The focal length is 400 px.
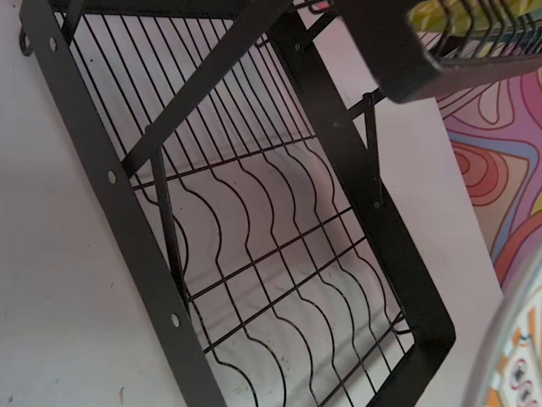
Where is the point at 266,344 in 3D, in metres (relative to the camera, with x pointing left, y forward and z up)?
(0.005, 0.342, -0.115)

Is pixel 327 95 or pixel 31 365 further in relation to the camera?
pixel 327 95

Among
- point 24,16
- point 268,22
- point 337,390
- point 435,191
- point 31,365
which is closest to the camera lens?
point 268,22

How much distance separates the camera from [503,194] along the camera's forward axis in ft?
2.52

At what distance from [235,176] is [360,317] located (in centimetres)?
19.3

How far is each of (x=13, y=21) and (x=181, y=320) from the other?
0.26m

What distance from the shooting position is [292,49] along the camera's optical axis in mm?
474

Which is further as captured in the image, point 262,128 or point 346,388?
point 262,128

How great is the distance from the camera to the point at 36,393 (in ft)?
0.76

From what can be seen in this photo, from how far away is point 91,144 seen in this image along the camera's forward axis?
264 millimetres

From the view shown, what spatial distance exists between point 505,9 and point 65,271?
0.960ft

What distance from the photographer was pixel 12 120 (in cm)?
28.3

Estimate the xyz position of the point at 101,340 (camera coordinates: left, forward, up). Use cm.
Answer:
(11.8, 26.7, -8.9)

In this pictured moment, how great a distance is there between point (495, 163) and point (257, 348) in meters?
0.66

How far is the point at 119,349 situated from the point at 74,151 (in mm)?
146

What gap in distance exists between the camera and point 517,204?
748 mm

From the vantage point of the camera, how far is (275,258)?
38.1 centimetres

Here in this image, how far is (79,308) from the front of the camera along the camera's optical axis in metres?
0.27

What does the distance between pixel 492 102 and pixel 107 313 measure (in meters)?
0.80

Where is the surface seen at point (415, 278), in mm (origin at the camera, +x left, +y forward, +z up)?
(-156, 437, -78)

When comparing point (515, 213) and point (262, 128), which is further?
point (515, 213)

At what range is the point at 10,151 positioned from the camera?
27.5 centimetres

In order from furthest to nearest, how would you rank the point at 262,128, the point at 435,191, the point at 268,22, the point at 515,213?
the point at 515,213 > the point at 435,191 > the point at 262,128 > the point at 268,22
